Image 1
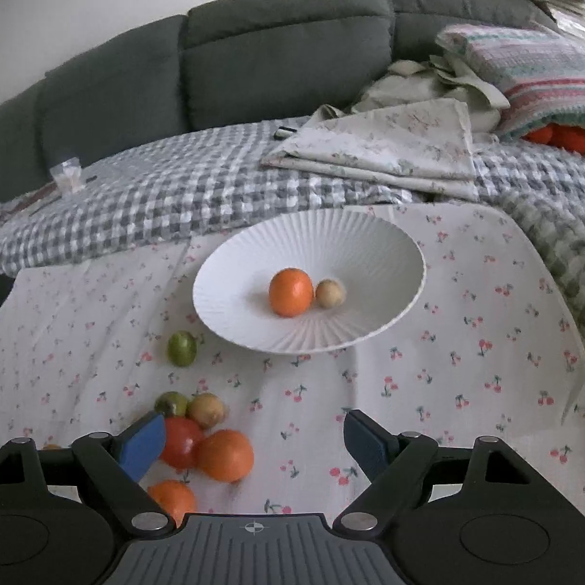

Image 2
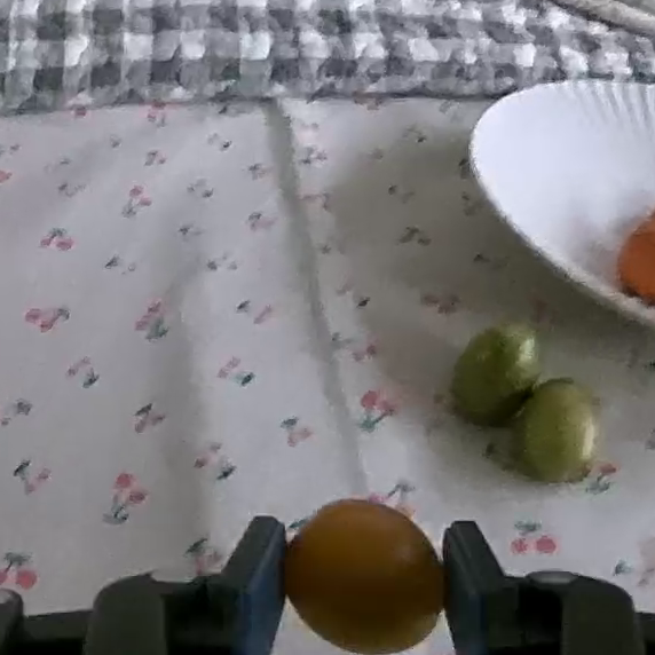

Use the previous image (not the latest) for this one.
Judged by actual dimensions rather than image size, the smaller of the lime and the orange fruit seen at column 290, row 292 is the lime.
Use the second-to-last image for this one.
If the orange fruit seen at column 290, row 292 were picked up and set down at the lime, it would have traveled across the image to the left.
